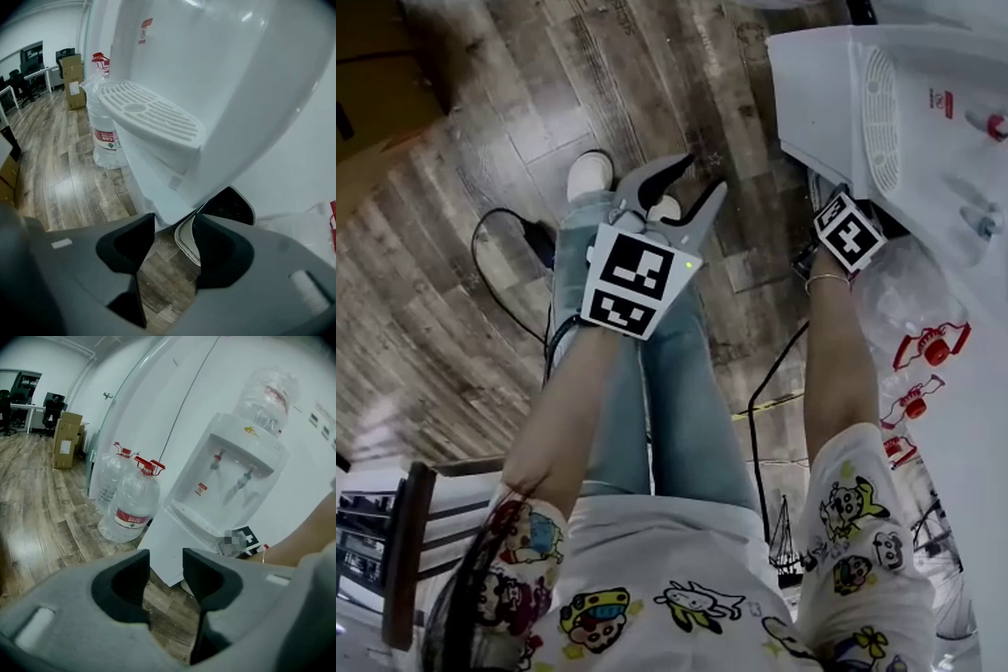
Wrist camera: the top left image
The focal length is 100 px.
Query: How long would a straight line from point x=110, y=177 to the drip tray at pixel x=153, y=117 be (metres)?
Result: I'd say 0.54 metres.
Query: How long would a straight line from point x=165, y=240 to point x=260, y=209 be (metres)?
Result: I'd say 0.41 metres.
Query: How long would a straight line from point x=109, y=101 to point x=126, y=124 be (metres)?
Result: I'd say 0.05 metres.
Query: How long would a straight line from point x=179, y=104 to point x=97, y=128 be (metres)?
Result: I'd say 0.43 metres.
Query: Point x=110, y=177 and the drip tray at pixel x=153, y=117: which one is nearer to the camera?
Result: The drip tray at pixel x=153, y=117 is closest.
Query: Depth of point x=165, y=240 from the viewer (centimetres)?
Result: Estimated at 38 centimetres.
